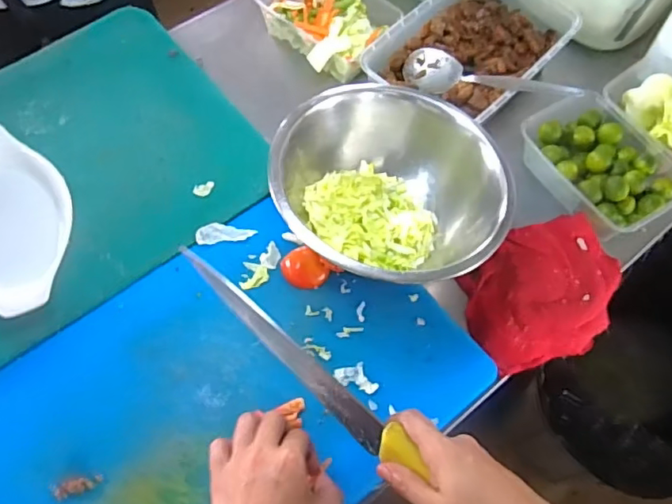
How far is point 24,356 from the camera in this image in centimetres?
53.7

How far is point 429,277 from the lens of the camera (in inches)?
20.42

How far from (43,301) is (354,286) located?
301 millimetres

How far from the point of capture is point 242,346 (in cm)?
55.3

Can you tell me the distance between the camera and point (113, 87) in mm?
681

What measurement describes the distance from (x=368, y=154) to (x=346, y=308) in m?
0.157

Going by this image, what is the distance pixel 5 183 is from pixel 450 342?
0.491 meters

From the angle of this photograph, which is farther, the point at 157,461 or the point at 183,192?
the point at 183,192

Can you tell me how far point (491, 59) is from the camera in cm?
68.3

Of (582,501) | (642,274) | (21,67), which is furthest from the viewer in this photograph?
(582,501)

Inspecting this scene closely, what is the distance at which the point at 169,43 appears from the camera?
0.701 metres

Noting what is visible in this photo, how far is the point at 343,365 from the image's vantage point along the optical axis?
54.4cm

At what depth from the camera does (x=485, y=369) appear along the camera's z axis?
0.544 metres

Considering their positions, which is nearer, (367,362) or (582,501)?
(367,362)

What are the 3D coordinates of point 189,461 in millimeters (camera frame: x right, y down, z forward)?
(-131, 187, 503)

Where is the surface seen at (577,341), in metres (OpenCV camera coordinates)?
(0.249, 0.093, 0.583)

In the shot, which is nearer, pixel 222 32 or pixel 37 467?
pixel 37 467

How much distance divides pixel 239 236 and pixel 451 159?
232 millimetres

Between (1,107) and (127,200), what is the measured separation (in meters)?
0.213

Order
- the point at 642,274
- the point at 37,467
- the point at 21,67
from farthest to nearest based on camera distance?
the point at 642,274 → the point at 21,67 → the point at 37,467

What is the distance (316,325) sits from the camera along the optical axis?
0.559 m

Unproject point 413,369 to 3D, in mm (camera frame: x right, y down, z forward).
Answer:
(74, 113, 544)

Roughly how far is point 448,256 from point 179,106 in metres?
0.357
